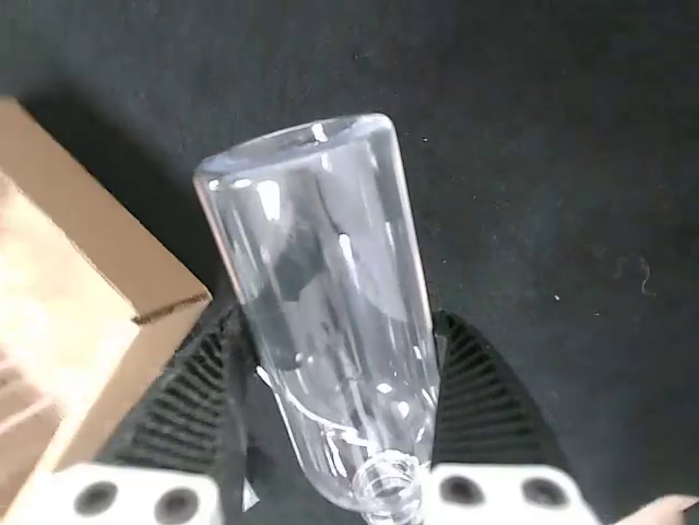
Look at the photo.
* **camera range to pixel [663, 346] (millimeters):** 183
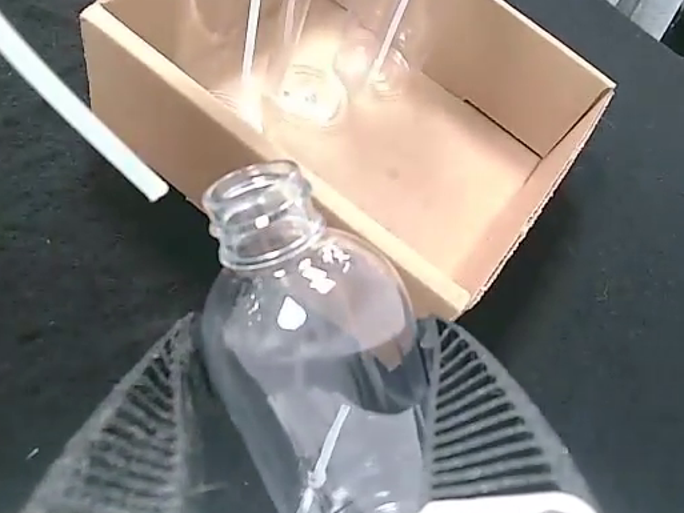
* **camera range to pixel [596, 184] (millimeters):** 298
